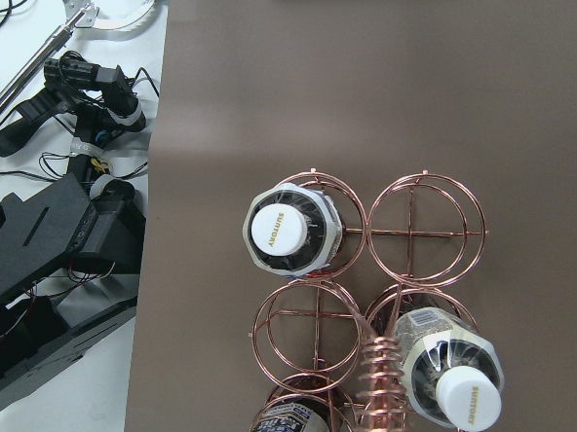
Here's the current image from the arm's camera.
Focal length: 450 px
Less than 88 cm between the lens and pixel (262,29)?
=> Yes
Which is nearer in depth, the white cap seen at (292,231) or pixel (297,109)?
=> The white cap seen at (292,231)
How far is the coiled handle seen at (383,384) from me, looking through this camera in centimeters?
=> 24.9 cm
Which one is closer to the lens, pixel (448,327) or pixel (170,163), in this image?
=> Pixel (448,327)
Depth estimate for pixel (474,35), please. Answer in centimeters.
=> 45.9 cm
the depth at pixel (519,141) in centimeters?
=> 44.7 cm
